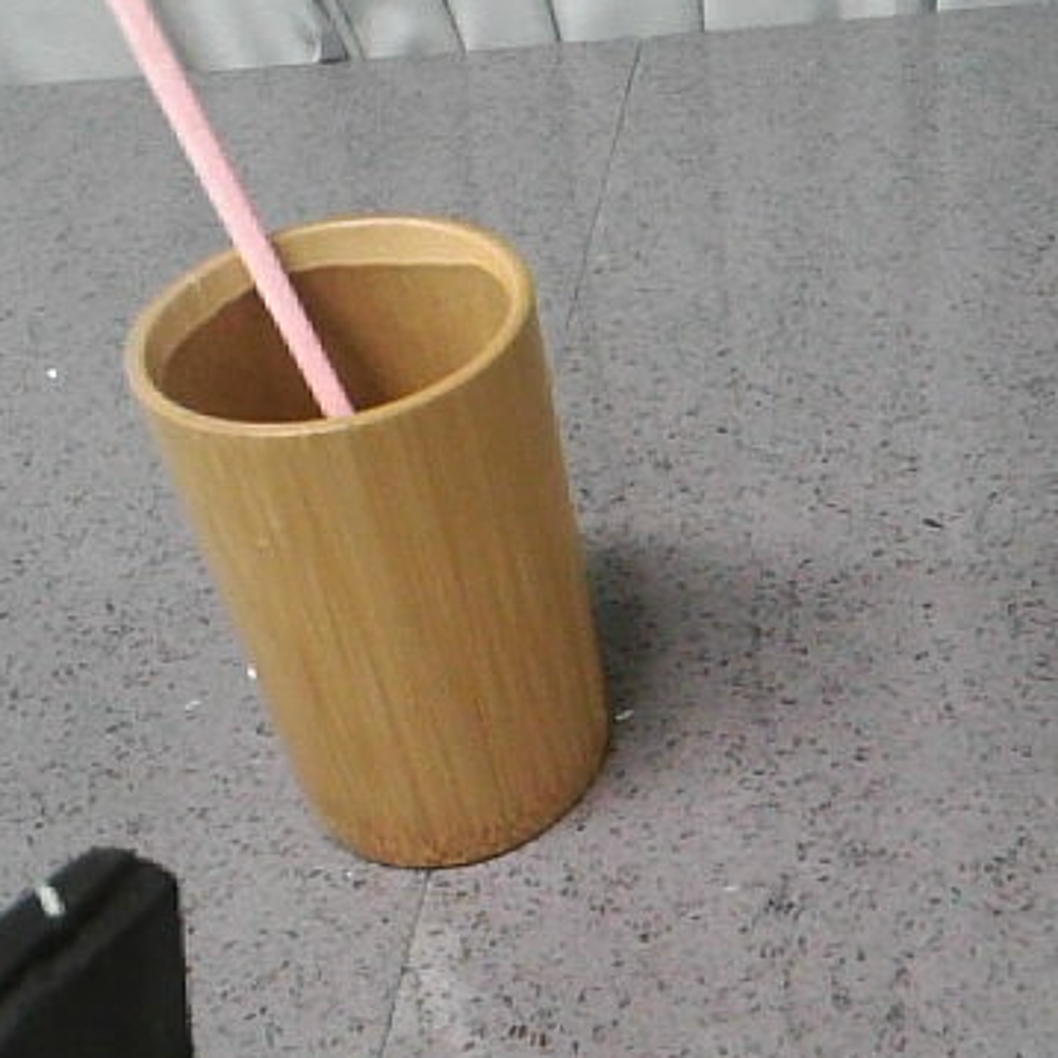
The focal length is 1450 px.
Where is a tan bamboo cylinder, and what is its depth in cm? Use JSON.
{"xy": [414, 584], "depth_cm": 28.8}
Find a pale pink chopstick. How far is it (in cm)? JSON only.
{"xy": [198, 145], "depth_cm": 30.3}
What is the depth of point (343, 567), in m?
0.283
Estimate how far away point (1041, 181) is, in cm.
55.3
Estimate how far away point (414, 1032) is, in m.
0.315
